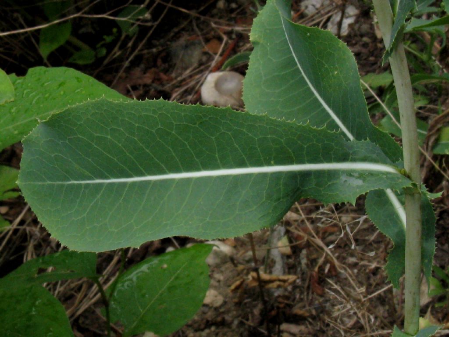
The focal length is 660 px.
The width of the large green leaf at <183, 172> is 5 cm.
In the real world, the longest dimension of the white midrib at <239, 172> is about 15 cm.
The span of the large green leaf at <183, 172> along its longest direction is 15 cm.
distance from the white midrib at <239, 172> to the large green leaf at <183, 172> is roughly 2 cm
